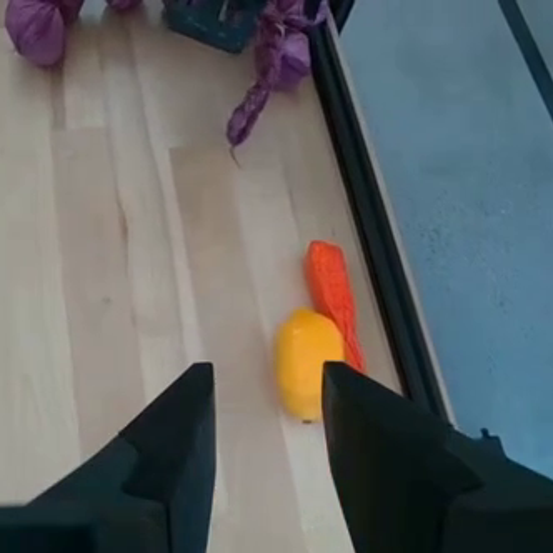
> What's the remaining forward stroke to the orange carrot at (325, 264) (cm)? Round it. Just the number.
29
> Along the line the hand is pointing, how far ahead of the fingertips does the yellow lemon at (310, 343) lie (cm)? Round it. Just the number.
24
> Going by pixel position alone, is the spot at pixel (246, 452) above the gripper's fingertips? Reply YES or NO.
NO.
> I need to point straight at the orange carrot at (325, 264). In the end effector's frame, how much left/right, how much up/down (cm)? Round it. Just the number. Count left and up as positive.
-7, -6
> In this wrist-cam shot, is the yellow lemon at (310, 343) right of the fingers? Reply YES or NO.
YES.
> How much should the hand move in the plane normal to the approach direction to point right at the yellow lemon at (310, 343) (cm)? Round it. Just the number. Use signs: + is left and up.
-5, -10
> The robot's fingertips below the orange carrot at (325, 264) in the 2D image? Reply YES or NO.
YES.
